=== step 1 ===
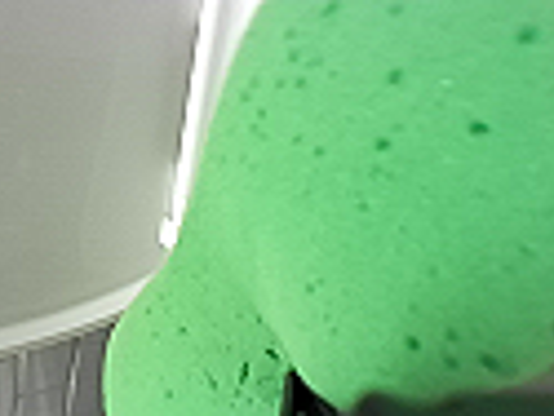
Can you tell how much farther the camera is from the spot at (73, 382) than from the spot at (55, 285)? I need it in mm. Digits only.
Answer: 380
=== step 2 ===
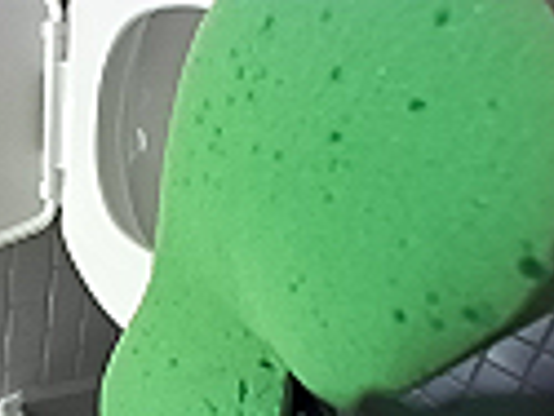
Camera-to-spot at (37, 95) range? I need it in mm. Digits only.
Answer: 419
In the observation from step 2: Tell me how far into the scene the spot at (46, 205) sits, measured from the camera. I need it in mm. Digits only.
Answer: 443
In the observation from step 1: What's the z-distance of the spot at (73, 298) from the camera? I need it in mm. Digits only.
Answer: 254
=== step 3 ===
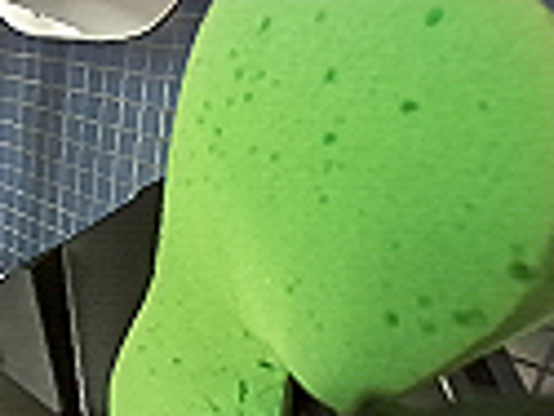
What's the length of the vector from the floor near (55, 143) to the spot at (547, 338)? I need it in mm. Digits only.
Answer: 953
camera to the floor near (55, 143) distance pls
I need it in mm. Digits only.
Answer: 846
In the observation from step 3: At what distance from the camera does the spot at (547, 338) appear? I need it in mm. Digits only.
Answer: 484
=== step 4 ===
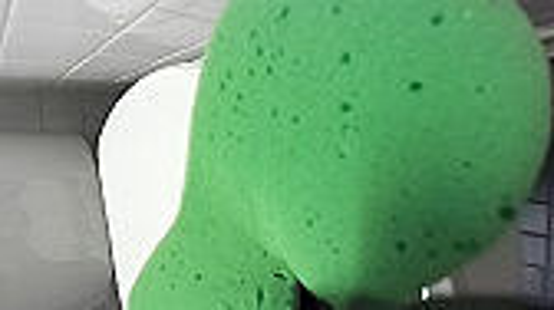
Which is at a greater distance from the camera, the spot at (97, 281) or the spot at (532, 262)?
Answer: spot at (97, 281)
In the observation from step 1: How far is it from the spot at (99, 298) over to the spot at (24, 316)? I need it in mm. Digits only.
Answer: 46
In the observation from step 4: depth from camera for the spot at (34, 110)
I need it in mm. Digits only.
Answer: 566
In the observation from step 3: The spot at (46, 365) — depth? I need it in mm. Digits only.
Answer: 442
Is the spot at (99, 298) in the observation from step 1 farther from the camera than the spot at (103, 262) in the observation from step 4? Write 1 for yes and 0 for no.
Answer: 0
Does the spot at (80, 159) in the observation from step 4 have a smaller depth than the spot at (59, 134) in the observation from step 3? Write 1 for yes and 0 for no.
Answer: 1
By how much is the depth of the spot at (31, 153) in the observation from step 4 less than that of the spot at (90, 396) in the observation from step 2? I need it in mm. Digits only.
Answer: 445
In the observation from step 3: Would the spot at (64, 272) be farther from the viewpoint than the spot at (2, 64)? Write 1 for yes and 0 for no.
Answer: 0
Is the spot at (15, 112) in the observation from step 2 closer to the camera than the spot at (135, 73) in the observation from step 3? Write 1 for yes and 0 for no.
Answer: 1
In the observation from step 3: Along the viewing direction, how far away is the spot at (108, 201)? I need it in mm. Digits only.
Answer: 791
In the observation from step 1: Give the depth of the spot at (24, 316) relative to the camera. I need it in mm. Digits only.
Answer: 238
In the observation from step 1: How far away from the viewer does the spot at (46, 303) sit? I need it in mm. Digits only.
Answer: 247
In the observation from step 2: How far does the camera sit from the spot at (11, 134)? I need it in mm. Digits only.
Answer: 419
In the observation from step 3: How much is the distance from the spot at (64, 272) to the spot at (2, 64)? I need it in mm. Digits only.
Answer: 715
